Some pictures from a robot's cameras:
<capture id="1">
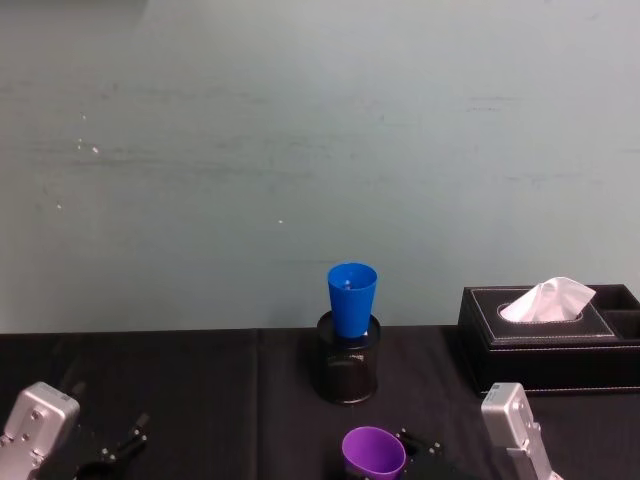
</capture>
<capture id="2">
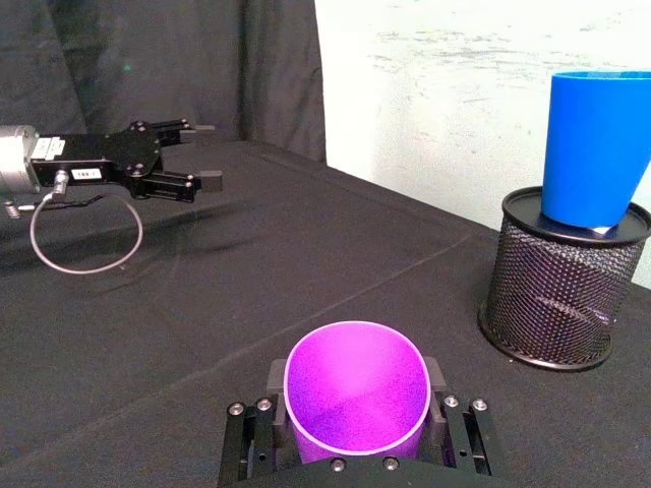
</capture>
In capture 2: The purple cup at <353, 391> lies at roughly 17.4 cm from the camera.
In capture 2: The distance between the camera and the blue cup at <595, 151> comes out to 21.1 cm.
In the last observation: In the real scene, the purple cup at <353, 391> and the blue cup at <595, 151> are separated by 17.8 cm, point to point.
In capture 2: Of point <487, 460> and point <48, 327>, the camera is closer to point <487, 460>.
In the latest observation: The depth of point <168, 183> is 33.7 cm.
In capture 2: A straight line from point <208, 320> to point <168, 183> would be 12.0 cm long.
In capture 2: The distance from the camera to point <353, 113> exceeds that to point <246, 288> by 66.8 cm.
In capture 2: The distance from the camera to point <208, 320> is 32.3 cm.
